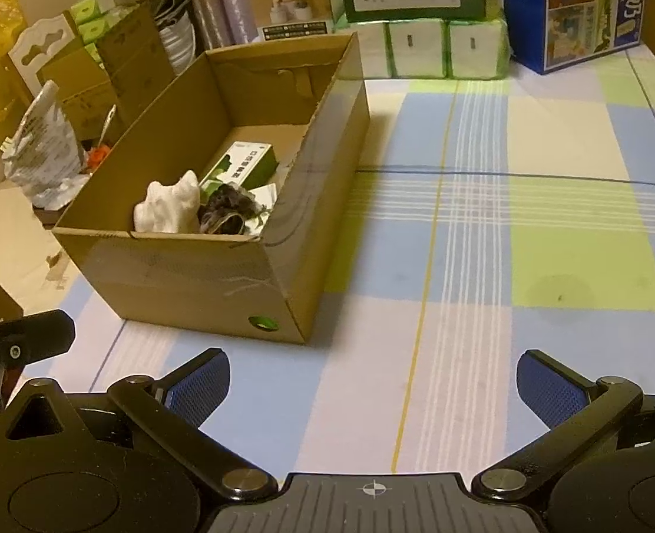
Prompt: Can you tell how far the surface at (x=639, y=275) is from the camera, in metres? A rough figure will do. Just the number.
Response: 0.34

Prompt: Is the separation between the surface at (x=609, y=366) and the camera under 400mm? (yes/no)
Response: Yes

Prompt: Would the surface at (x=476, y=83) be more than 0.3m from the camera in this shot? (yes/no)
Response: Yes

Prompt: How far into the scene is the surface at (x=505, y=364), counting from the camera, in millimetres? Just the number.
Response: 320

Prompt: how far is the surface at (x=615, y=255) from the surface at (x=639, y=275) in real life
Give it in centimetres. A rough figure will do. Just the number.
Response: 3

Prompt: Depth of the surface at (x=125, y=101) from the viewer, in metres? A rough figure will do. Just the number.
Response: 1.19

